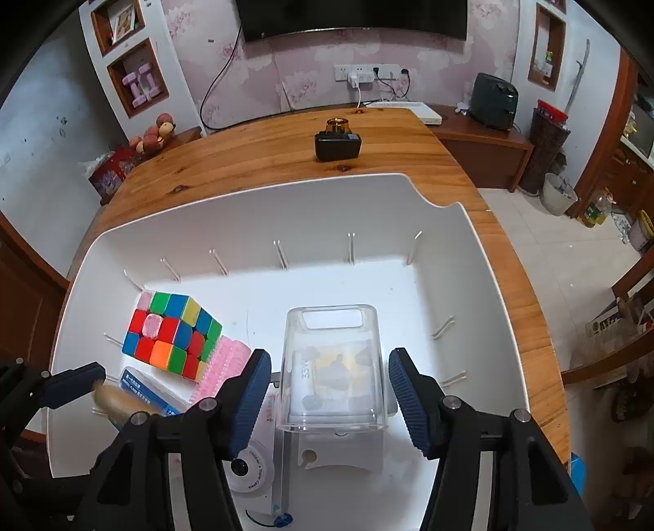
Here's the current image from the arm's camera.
Which of these is closer to the viewer: pixel (115, 242) or pixel (362, 353)?
Pixel (362, 353).

Which of these is closer to the viewer: pixel (183, 113) or pixel (530, 291)?
Pixel (530, 291).

Which of these is closer to the viewer: pixel (377, 385) or pixel (442, 397)?
Pixel (442, 397).

How far back from the lens is pixel (309, 503)? Roughly is fine. Spell it out.
Twelve centimetres.

I need the actual distance from pixel (530, 291) to pixel (309, 503), not the on-screen one. Roughly is fine. Spell it out.
Twenty-six centimetres.

Measure the straight-line distance from pixel (362, 353) to pixel (442, 397). Roughly is fine. Spell it out.
Four centimetres.

What distance separates pixel (377, 385) from pixel (183, 113)? Roughly is fine. Spell it out.
One hundred thirty-nine centimetres.

